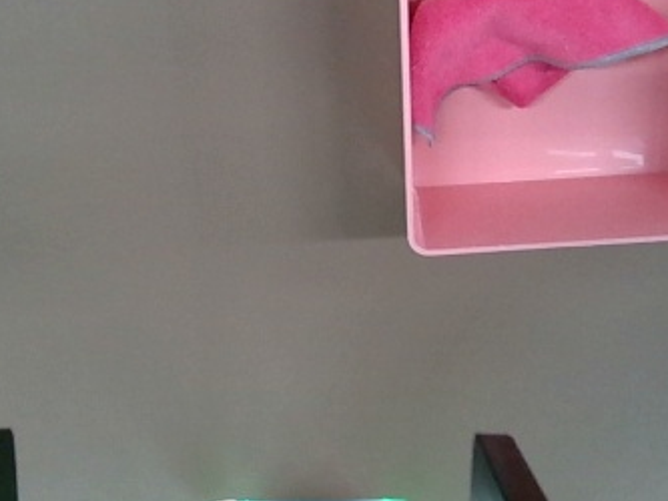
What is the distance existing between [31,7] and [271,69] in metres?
0.182

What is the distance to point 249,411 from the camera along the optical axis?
0.705 meters

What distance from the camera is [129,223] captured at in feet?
2.040

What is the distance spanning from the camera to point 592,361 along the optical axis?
688 mm

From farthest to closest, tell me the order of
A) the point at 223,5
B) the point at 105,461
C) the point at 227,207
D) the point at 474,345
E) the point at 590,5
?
the point at 105,461 → the point at 474,345 → the point at 227,207 → the point at 223,5 → the point at 590,5

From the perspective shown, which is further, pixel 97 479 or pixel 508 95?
pixel 97 479

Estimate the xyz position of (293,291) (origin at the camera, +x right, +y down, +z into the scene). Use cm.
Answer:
(-3.4, 3.3, 65.2)

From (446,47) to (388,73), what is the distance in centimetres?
7.2

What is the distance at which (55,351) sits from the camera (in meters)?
0.673

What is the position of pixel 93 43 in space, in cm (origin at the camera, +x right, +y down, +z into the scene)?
(-17.9, -15.4, 55.7)

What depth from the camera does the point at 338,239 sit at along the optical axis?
632mm

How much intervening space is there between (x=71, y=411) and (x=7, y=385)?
0.061 metres

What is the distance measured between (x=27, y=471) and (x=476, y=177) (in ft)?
1.606

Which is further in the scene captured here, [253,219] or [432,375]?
[432,375]

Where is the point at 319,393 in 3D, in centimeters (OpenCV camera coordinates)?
(-1.3, 12.4, 69.7)

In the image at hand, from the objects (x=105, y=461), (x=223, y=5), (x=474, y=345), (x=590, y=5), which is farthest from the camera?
(x=105, y=461)

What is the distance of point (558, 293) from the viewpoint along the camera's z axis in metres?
0.658

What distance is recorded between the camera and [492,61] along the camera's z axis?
0.528 m

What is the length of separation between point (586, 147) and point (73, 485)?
1.798 ft

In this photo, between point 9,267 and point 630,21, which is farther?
point 9,267

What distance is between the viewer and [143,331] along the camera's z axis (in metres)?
0.666

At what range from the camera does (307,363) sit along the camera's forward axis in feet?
2.242

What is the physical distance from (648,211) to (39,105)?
45.5cm
